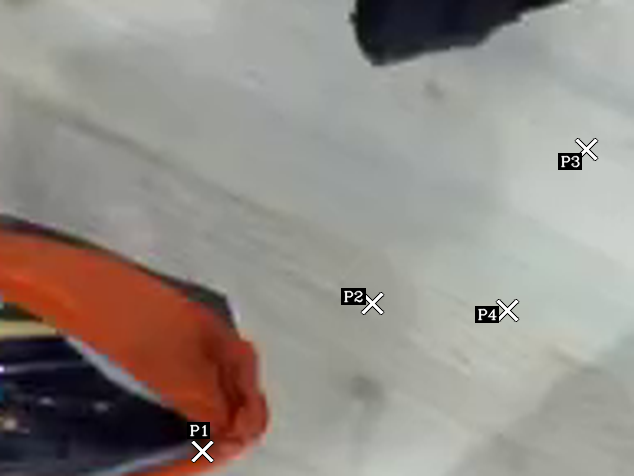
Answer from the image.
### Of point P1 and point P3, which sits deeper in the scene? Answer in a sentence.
Looking at point P1 and point P3, the one further back is point P3.

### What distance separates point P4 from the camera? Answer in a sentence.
From where the picture was taken, point P4 is about 549 millimetres away.

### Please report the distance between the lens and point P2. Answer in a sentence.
Point P2 has a depth from the camera of 531 millimetres.

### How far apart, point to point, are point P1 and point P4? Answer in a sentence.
Point P1 and point P4 sit about 173 millimetres from each other.

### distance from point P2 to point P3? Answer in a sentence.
From point P2 to point P3 it is 114 millimetres.

